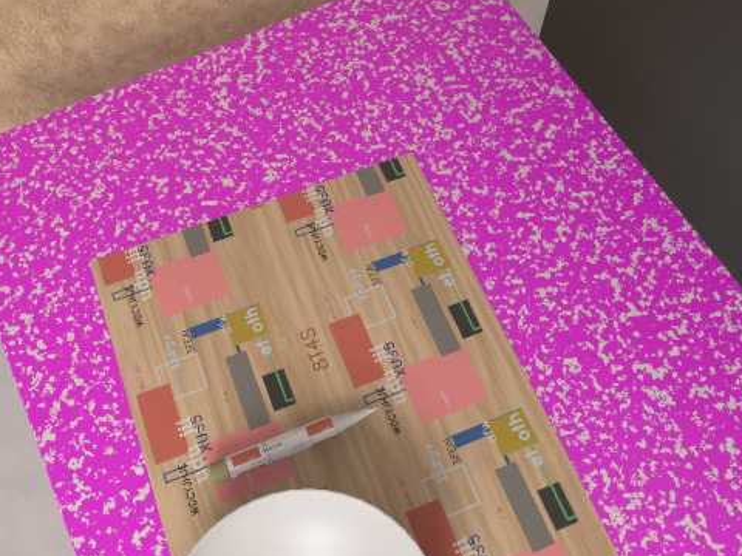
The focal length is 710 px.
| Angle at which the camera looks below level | 64 degrees |
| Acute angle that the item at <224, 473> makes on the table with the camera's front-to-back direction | 68 degrees |
